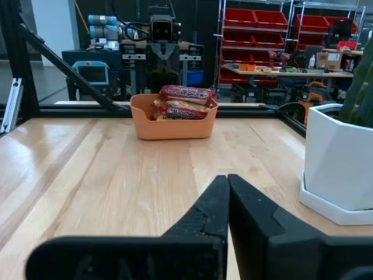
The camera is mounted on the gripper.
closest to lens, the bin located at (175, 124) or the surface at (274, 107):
bin located at (175, 124)
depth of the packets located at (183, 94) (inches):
23.1
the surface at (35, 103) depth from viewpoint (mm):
714
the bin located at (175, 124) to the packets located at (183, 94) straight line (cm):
7.3
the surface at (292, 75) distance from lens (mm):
3007
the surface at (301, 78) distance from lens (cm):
310.6
